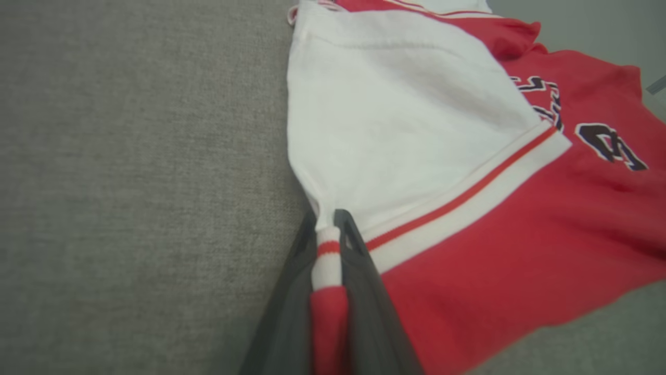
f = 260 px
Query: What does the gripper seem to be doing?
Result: It seems to be gripping the edge of a piece of clothing, perhaps to fold or spread it.
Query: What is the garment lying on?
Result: The garment is lying on a grey fabric-like surface.
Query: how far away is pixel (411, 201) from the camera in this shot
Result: 10.7 centimetres
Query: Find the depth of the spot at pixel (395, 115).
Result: 12.2 centimetres
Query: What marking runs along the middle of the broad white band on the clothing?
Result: A thin red stripe
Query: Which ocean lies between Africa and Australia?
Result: The Indian Ocean
